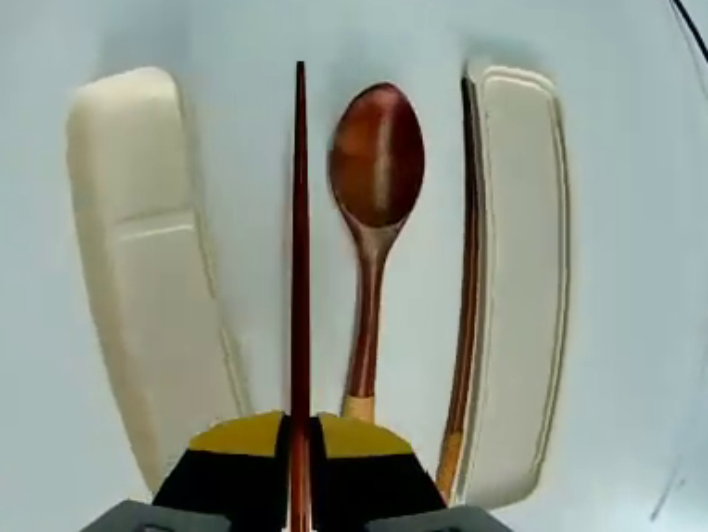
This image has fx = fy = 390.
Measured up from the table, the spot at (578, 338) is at 0 cm.
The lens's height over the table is 16 cm.
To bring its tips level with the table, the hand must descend 3 cm.
